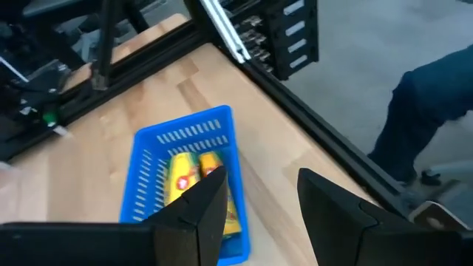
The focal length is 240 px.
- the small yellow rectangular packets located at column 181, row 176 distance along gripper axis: 119 millimetres
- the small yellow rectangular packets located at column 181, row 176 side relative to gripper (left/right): left
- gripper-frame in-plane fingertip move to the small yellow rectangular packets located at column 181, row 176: left: 69 millimetres, down: 68 millimetres
